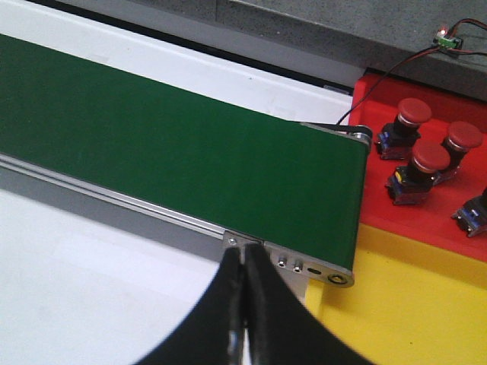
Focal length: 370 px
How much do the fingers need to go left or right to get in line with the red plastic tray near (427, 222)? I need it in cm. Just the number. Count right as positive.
20.5
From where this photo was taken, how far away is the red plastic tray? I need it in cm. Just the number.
42.7
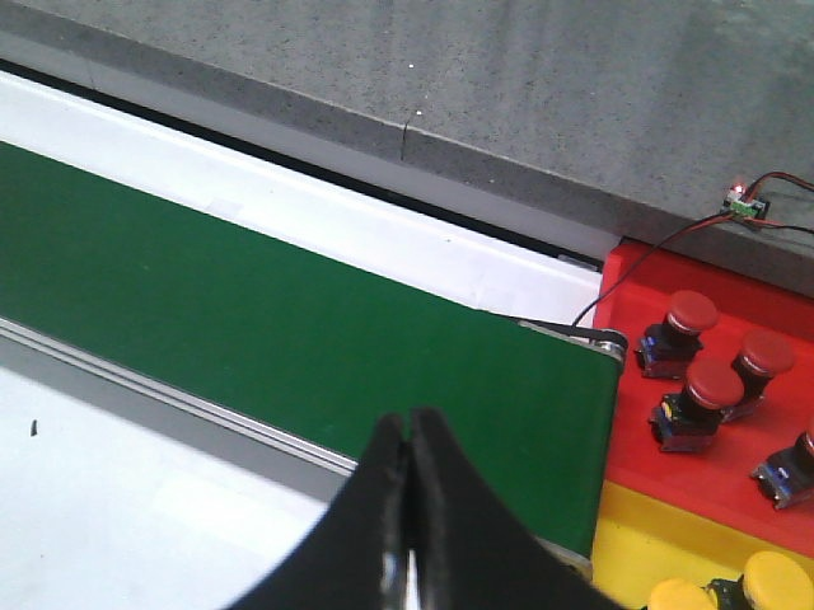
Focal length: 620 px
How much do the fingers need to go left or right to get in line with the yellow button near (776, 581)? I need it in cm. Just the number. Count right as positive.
20.0
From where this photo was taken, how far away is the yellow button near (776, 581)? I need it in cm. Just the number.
34.5
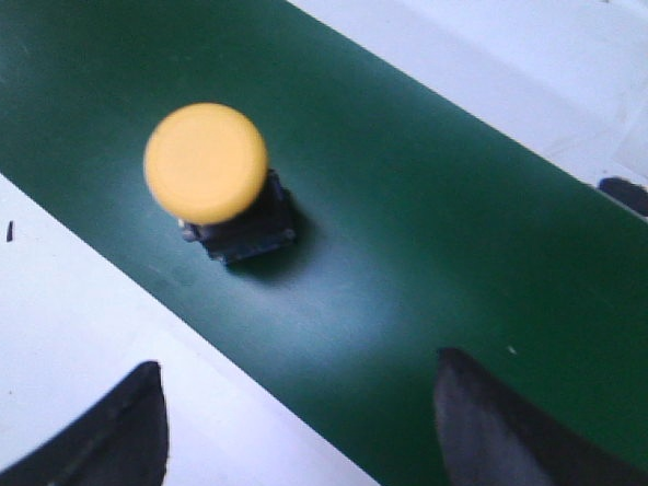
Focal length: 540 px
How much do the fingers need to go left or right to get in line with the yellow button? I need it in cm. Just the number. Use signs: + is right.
-2.9
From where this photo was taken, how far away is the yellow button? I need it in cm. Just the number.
15.7
